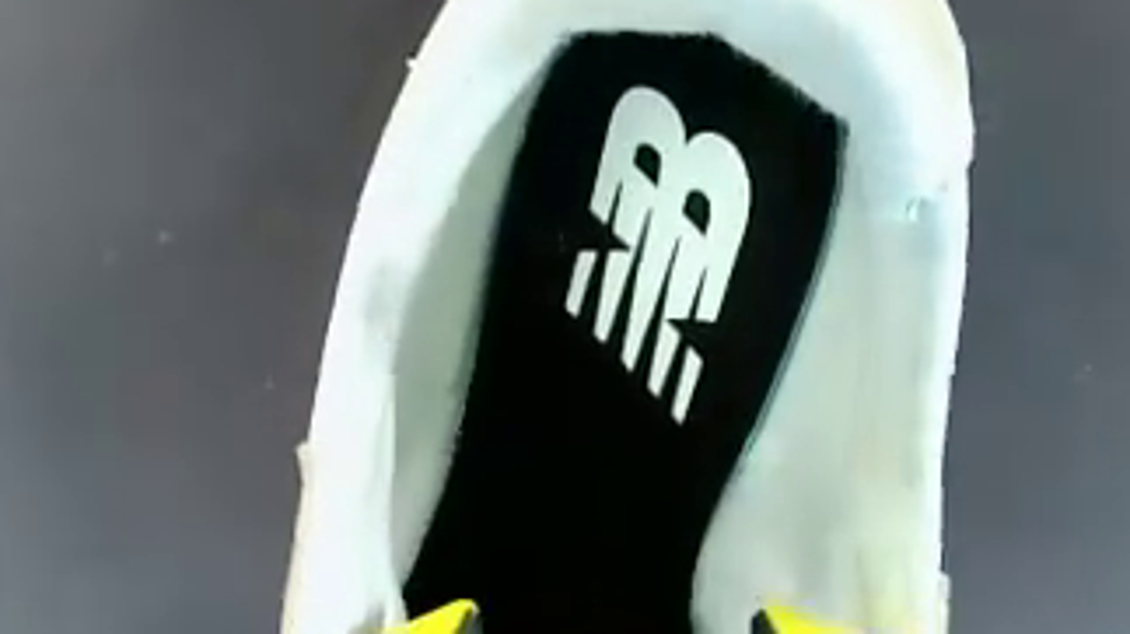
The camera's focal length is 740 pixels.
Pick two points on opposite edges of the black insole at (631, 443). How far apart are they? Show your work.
Actual size ≈ 5.6 cm
Opposite edges: (465, 406), (731, 466)
Size in the image = √((731 − 465)² + (466 − 406)²) = 273 px
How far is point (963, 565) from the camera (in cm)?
18.8
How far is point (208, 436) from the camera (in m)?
0.207
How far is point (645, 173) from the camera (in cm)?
13.1
